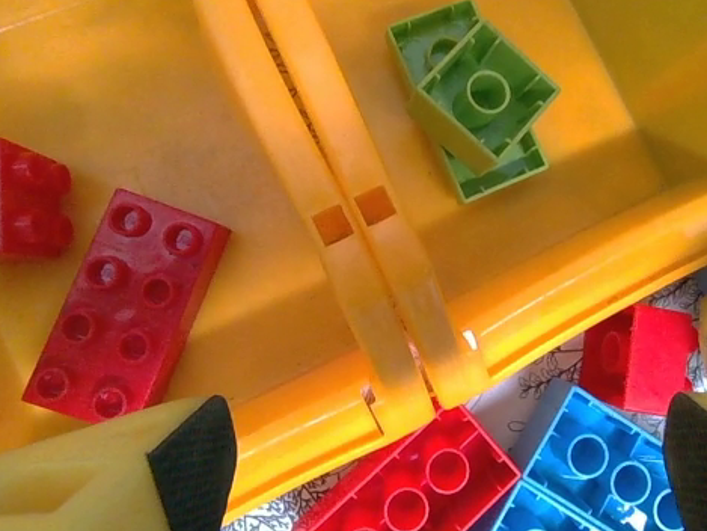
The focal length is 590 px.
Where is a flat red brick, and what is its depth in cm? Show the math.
Location: (127, 302)
Edges: (83, 420), (174, 207)
Size in the image = sqrt((174 - 83)**2 + (420 - 207)**2) = 232 px
Physical size ~ 6.3 cm
Depth = focal length * physical size / size in the image = 590 * 6.3 / 232 = 16.0 cm
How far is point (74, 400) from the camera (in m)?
0.162
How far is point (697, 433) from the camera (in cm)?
8.4
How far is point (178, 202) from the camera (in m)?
0.190
